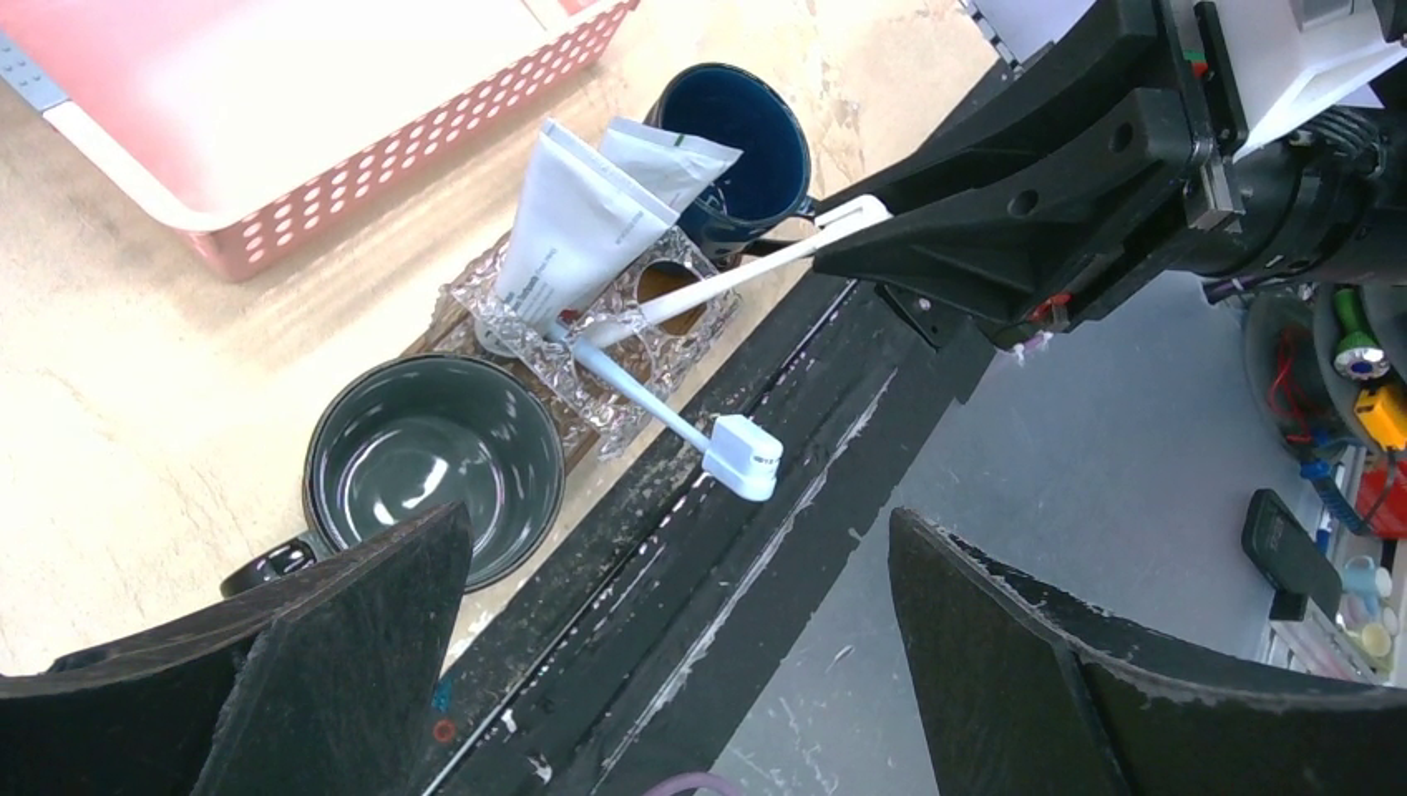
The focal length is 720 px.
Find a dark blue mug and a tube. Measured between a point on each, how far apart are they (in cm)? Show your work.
Dark blue mug: at (715, 103), depth ≈ 38.5 cm
Tube: at (676, 161), depth ≈ 25.6 cm
Offset across the image ≈ 7.6 cm
Depth offset = 38.5 − 25.6 = 12.9 cm
Total distance = √(offset across the image² + depth offset²) = √(7.6² + 12.9²) = 15.0 cm
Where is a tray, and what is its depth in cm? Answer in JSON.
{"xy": [256, 108], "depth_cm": 36.4}
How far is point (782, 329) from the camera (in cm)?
49.0
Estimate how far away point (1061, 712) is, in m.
0.073
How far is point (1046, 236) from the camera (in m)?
0.241
